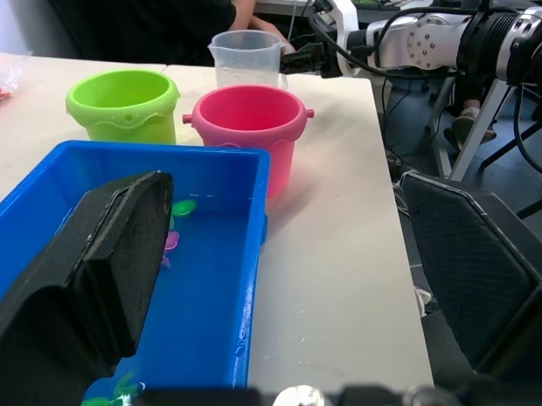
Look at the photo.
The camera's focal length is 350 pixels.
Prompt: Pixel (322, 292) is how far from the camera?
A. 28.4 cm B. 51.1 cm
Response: A

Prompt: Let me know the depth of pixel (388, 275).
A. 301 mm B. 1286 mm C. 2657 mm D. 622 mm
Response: A

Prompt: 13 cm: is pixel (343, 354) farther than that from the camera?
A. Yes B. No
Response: A

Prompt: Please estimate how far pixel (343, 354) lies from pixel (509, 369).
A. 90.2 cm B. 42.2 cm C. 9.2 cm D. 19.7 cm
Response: D

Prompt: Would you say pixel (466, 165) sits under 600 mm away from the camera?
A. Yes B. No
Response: B

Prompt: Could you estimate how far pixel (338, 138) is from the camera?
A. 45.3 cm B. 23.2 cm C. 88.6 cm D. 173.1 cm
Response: A

